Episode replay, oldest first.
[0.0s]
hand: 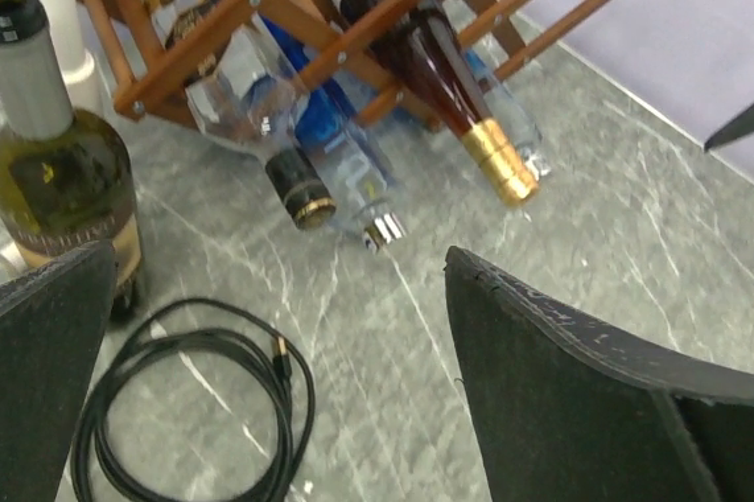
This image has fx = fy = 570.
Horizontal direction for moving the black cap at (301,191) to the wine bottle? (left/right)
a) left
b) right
a

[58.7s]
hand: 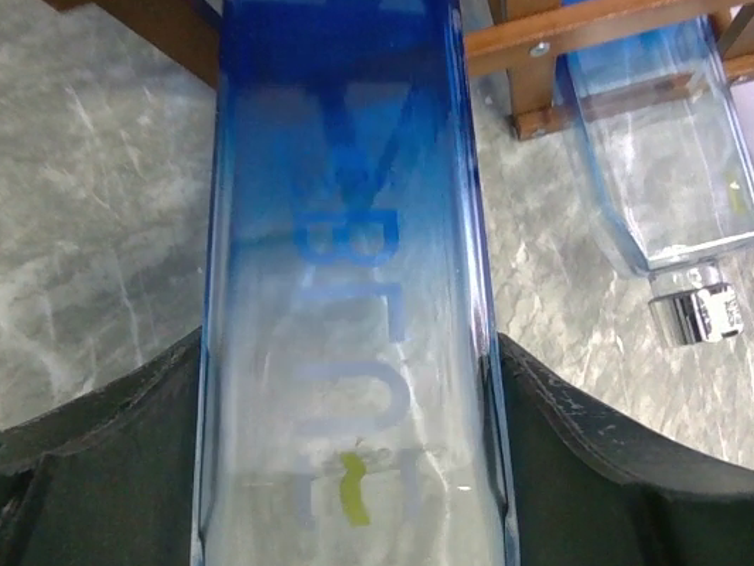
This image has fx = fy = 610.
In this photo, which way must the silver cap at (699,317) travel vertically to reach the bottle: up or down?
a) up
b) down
a

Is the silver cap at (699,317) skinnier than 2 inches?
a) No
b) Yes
b

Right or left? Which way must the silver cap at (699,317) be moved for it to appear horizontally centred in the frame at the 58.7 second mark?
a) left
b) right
a

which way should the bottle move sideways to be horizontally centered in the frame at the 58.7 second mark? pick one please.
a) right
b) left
b

